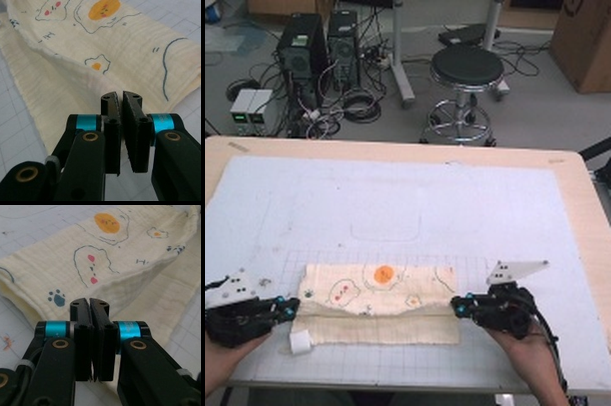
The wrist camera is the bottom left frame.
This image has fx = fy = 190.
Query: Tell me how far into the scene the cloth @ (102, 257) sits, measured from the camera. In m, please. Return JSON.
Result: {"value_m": 0.210}
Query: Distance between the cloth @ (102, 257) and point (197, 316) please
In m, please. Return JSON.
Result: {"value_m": 0.111}
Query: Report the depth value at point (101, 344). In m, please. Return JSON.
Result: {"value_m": 0.080}
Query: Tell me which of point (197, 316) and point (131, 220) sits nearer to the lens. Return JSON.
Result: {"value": "point (197, 316)"}
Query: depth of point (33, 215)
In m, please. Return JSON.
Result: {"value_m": 0.233}
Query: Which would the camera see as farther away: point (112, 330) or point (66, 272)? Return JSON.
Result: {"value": "point (66, 272)"}
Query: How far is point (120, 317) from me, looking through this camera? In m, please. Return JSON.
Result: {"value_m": 0.168}
